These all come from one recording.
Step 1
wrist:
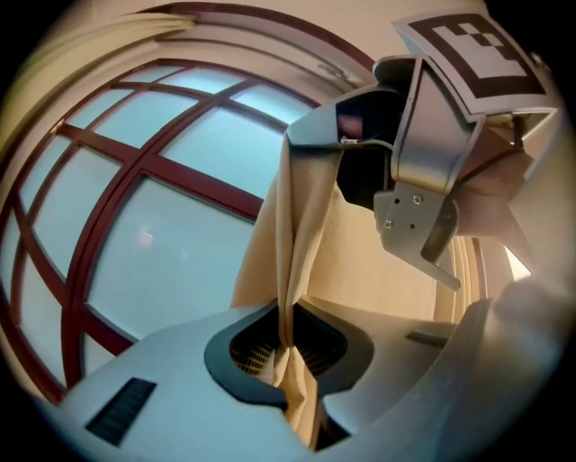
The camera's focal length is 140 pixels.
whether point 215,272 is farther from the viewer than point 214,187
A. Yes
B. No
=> B.
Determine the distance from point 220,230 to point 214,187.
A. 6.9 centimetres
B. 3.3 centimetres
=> A.
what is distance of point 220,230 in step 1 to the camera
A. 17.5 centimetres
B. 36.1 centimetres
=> A.
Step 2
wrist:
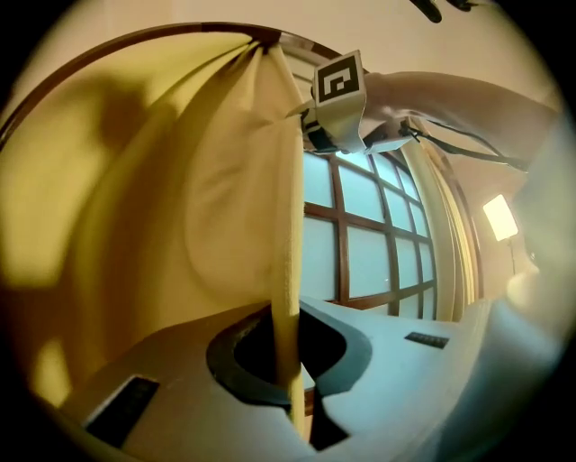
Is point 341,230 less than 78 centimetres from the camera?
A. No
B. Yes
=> B.
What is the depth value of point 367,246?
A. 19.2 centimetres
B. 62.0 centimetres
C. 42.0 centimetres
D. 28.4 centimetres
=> C.
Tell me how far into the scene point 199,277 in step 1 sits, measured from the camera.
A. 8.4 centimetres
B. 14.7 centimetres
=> B.
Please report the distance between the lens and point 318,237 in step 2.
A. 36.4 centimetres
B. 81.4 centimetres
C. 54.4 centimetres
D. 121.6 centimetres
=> A.
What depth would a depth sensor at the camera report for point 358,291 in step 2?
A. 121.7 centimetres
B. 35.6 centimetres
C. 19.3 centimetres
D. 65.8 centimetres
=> B.
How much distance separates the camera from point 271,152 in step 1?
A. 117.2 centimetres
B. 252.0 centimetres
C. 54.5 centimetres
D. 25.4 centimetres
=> D.
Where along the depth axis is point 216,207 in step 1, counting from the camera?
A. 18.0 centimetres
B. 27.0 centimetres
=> A.
